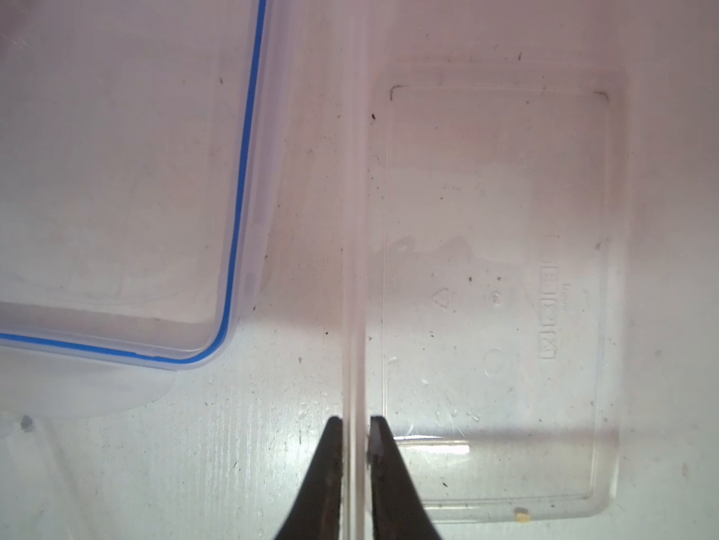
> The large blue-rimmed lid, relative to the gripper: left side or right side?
left
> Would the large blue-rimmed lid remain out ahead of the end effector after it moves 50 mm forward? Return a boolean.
true
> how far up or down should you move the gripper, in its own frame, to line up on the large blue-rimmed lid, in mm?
82 up
